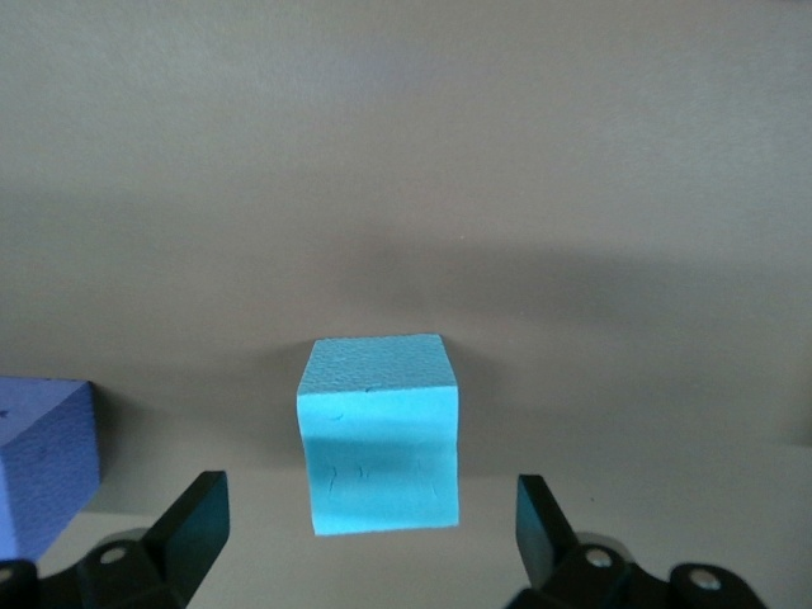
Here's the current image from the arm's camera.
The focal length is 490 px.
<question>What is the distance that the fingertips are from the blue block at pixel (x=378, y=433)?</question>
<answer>0.023 m.</answer>
